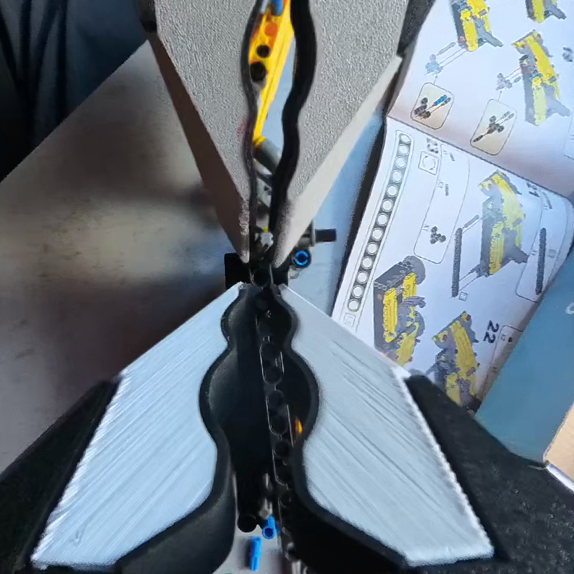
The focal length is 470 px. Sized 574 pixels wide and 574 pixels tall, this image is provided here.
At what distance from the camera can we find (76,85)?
0.307 meters

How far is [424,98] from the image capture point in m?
0.271

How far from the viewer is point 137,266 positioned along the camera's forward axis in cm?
22.8

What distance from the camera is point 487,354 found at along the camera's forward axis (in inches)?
10.67

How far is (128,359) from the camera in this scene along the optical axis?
8.67 inches

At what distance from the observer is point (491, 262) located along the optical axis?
0.274 metres

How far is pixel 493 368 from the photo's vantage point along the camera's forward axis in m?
0.271
